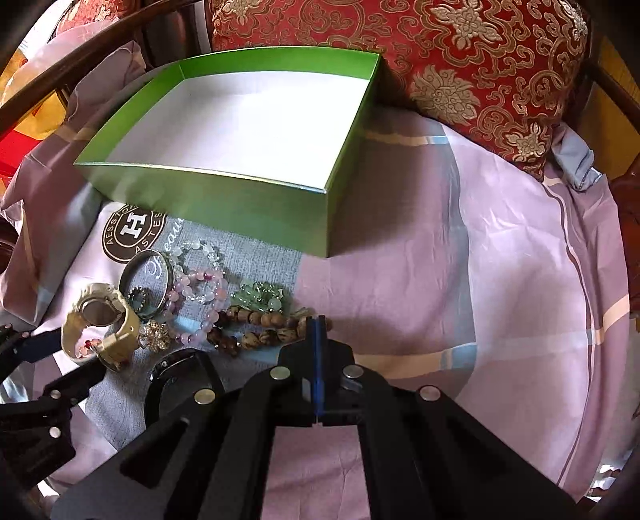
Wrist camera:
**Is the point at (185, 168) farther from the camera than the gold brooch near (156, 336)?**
no

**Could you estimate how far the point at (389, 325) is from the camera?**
Looks like 14.4 cm.

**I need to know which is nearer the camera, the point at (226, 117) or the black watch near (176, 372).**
The black watch near (176, 372) is nearer the lens.

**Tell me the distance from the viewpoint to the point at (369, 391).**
It's roughly 6.8 cm from the lens.

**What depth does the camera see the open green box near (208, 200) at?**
The open green box near (208, 200) sits about 14.1 cm away.

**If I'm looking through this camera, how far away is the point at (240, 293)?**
That's 15.1 cm.

